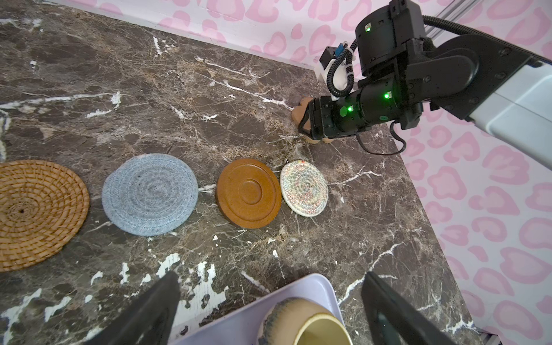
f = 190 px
what depth is pixel x=259, y=144 at

36.4 cm.

Is distance camera to pixel x=327, y=301 smaller than 70 cm?

Yes.

Order pixel x=381, y=281 and pixel x=132, y=262 by distance to the camera: which is closest?

Pixel x=381, y=281.

distance from pixel x=183, y=327 to pixel x=132, y=262?

9.3 cm.

